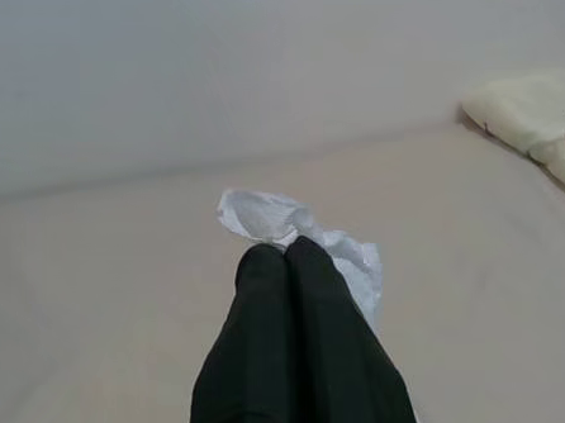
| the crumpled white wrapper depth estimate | 116 mm |
